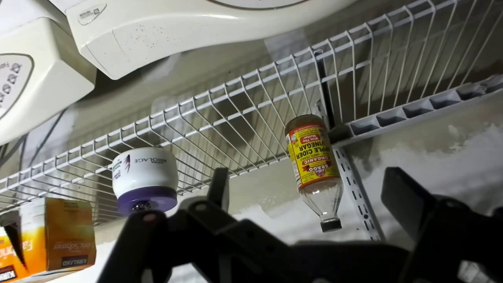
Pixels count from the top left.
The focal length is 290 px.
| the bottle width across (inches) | 2.6 |
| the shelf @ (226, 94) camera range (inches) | 15.8 |
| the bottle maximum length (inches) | 7.4 |
